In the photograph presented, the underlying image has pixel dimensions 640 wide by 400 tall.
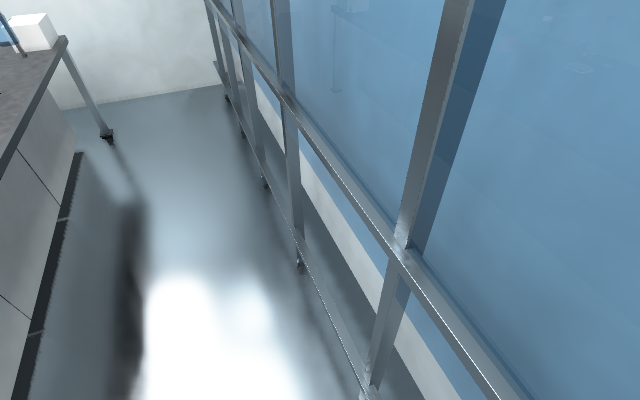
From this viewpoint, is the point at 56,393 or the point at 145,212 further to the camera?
the point at 145,212

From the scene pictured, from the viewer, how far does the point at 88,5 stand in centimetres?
314.9

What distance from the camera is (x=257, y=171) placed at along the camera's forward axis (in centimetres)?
276.7

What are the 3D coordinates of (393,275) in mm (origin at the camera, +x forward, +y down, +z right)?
(793, 183, 179)

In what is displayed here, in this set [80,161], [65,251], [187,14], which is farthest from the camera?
[187,14]

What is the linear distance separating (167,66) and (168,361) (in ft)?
10.814

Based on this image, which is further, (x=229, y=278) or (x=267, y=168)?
(x=267, y=168)

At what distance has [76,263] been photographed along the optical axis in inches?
82.01

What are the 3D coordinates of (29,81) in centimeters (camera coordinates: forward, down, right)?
(197.4, -71.7, -175.8)

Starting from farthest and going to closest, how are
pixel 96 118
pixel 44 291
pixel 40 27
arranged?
pixel 96 118
pixel 40 27
pixel 44 291

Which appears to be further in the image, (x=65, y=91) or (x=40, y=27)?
(x=65, y=91)

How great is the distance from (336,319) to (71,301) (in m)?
1.563

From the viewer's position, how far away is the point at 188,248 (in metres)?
2.163

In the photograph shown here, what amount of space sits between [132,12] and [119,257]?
103.90 inches

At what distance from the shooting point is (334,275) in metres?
1.997

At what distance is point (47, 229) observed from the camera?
213.5 cm

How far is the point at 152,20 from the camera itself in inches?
134.41

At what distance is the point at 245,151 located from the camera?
117.64 inches

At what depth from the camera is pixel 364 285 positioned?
5.393 feet

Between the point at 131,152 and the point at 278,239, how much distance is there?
179.1 centimetres

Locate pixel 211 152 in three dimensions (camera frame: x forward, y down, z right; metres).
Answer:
(2.982, -0.434, -0.992)

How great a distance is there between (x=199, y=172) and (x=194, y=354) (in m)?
1.552

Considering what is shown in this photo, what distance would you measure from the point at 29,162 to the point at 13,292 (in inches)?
36.65
